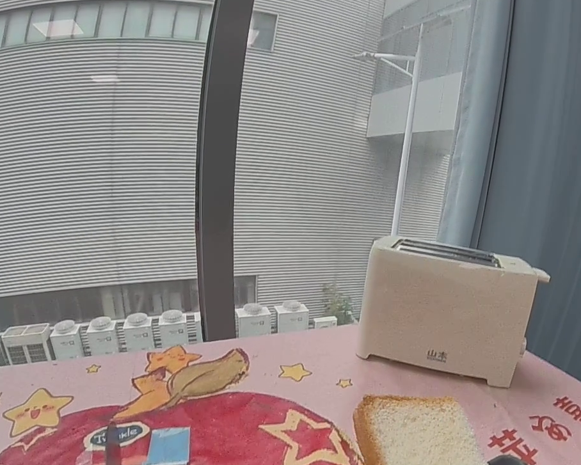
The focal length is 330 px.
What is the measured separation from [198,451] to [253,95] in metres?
0.683

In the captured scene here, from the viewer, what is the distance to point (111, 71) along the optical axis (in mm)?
672

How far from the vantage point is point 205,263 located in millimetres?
744

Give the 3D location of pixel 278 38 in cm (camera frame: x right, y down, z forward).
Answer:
(-4.3, -43.2, 74.0)

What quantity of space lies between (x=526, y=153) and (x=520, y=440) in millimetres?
714

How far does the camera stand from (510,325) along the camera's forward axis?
0.354 meters

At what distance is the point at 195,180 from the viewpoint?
747 mm

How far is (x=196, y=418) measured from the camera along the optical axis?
0.323 m

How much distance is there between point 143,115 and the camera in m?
0.706

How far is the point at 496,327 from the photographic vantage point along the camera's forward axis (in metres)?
0.361

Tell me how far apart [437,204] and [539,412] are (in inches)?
27.60

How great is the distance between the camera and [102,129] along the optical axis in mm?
689

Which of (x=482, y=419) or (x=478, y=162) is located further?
(x=478, y=162)

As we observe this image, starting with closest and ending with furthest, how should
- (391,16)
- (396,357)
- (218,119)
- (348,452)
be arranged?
(348,452) < (396,357) < (218,119) < (391,16)

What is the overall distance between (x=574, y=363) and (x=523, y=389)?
48.92 inches

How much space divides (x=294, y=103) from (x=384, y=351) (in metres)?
0.586

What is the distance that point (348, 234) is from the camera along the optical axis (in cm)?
86.6

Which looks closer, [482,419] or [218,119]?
[482,419]

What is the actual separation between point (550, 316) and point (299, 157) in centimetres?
103.7

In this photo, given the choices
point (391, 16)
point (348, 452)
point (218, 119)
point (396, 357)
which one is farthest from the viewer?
point (391, 16)

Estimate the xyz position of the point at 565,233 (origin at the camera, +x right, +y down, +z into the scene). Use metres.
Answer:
(0.904, -0.047, 0.903)

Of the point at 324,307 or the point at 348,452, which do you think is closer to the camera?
the point at 348,452

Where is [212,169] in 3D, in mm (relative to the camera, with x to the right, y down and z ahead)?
(-160, -129, 719)
